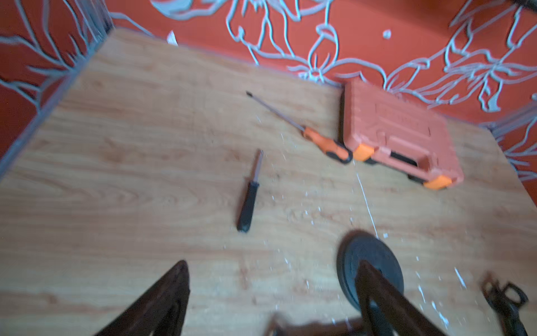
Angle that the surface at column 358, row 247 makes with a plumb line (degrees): 82
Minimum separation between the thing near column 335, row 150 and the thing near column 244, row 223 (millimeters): 88
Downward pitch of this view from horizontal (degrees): 60
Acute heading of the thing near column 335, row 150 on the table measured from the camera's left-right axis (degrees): 35
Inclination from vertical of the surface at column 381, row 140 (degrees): 86
